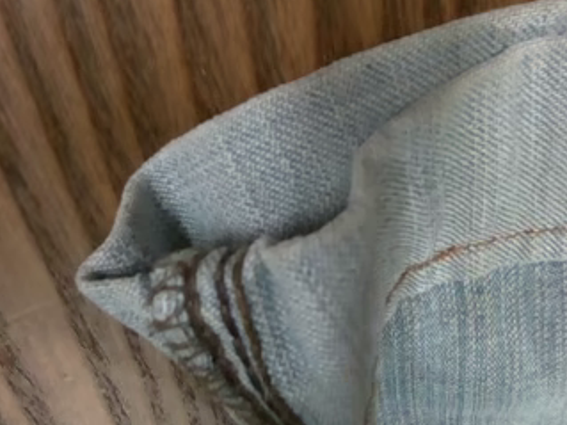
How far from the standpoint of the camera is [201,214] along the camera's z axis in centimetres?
7.6

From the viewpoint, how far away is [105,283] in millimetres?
72

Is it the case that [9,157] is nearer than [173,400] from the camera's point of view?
Yes

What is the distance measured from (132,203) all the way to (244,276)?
0.016 metres

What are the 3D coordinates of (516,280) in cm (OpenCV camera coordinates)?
(3.7, 1.1, 9.0)

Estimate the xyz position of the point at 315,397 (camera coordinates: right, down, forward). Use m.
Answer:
(0.004, 0.024, 0.074)

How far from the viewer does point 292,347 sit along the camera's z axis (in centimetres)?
7.4

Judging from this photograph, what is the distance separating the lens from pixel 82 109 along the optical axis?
0.068 m

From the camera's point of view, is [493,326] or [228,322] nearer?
[228,322]

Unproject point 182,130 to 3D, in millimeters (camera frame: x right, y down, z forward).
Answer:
(-12, -10, 72)

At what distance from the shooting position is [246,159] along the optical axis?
0.074 metres

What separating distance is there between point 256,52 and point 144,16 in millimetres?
13

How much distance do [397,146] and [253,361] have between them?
3.4 centimetres

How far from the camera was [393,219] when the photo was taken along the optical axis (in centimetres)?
8.0

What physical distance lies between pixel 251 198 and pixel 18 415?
50 mm

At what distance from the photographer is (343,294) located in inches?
3.00

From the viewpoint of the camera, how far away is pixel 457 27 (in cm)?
7.0

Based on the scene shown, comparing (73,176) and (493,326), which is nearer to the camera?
(73,176)

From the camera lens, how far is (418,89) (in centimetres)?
7.4

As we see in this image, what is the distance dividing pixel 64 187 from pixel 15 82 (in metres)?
0.013
